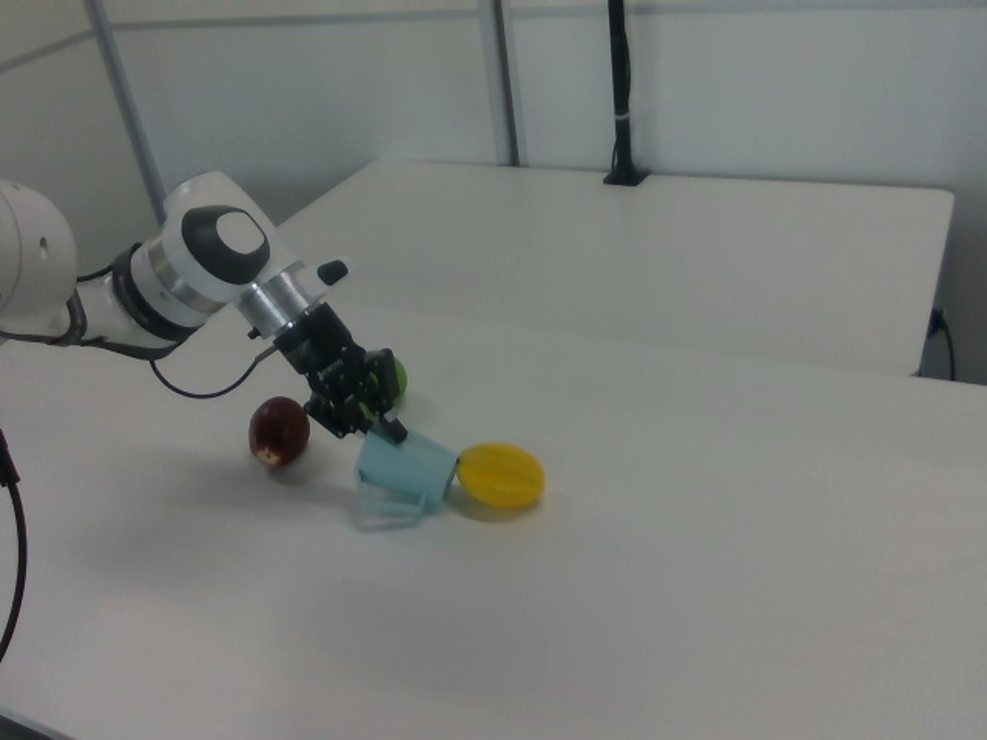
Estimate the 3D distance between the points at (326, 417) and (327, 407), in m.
0.014
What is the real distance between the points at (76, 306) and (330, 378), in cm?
28.2
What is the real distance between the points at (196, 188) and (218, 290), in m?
0.128
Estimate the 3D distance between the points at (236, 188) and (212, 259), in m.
0.138
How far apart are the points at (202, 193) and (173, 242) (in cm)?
9.1
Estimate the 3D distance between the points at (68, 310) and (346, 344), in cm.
28.7
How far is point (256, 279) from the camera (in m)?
0.987
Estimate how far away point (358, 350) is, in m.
1.040
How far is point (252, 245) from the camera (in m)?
0.937
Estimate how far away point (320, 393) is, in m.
1.063
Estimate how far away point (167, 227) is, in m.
0.912
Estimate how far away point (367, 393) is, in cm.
104.3
